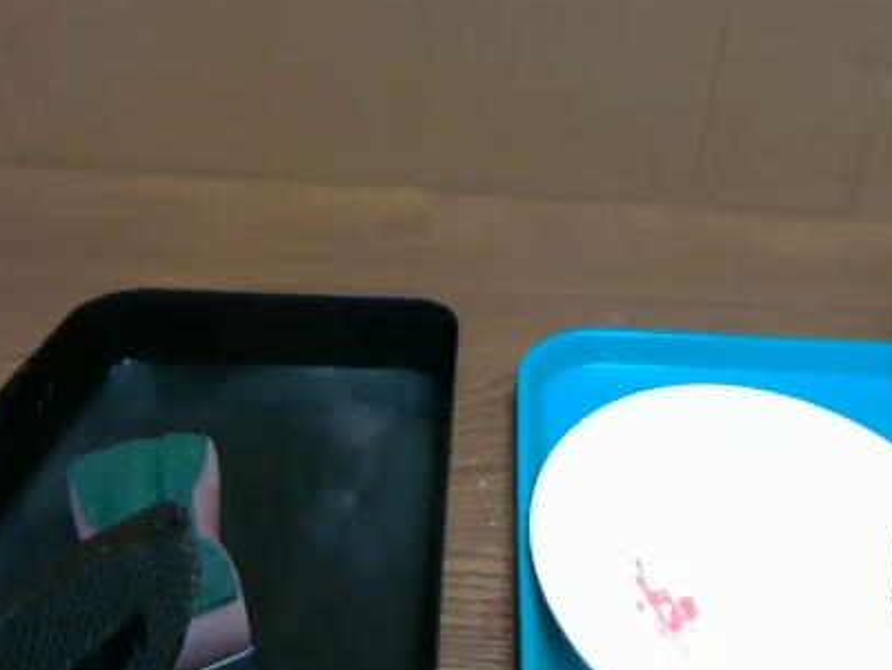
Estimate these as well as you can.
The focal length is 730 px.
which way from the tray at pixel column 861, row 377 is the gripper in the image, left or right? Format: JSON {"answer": "left"}
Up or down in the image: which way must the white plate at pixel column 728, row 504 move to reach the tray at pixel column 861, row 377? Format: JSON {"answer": "up"}
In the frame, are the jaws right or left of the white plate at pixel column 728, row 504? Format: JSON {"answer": "left"}
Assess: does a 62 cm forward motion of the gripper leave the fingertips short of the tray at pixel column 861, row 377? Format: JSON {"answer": false}
